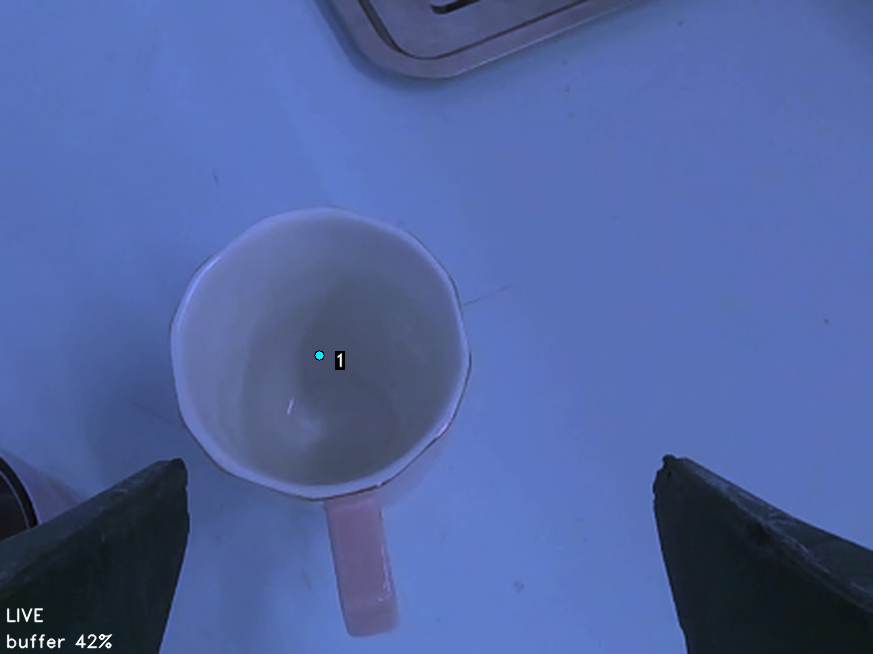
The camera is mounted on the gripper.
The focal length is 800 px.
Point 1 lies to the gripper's left.
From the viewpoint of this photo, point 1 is 30.5 cm away.
